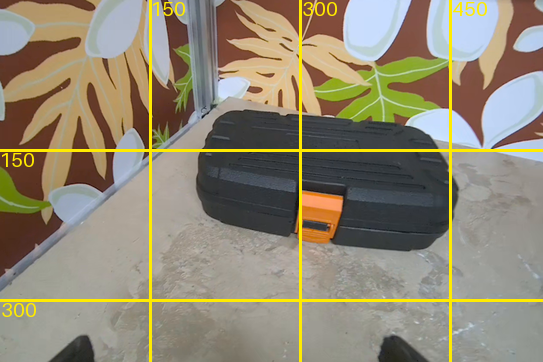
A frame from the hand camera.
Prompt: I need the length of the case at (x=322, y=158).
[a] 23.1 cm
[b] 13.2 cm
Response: a

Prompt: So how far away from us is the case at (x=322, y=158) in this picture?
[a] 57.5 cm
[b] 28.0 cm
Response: b

